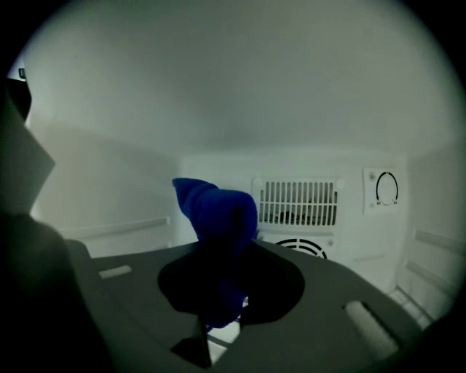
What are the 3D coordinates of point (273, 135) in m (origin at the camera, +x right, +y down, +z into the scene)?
(0.037, -0.047, 0.099)

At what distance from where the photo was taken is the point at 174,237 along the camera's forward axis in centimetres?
15.4

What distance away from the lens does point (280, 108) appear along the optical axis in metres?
0.066

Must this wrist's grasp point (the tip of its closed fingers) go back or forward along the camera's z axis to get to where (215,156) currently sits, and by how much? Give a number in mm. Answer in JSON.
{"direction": "forward", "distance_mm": 36}

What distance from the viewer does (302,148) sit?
0.105 m

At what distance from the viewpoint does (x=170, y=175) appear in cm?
15.3

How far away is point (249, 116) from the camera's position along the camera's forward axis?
77 millimetres

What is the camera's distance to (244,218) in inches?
3.52

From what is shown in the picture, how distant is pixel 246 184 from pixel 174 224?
0.127m

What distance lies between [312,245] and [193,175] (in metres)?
0.174

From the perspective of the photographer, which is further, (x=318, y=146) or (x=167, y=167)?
(x=167, y=167)

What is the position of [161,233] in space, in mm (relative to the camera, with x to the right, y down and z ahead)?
(-107, 73, 137)

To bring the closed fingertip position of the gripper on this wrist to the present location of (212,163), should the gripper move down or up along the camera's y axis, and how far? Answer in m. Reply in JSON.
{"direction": "up", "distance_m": 0.081}

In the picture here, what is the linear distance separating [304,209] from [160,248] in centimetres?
19.9

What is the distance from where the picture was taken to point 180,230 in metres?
0.156

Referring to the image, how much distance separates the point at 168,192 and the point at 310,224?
19.0cm

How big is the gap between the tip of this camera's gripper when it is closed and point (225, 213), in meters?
0.031

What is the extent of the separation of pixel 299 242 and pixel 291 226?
0.061ft

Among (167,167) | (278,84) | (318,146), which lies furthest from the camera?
(167,167)

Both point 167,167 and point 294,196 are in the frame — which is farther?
point 167,167

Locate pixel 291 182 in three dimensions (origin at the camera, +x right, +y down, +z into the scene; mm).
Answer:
(61, -1, 112)

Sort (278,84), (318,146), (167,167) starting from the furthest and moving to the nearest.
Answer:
(167,167) > (318,146) > (278,84)

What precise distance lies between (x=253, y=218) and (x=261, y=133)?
7.8 cm

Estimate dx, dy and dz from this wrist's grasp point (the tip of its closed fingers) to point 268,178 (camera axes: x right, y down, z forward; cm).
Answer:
(4.5, -5.9, 1.4)

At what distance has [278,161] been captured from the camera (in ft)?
0.384

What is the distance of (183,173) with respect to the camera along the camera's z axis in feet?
0.528
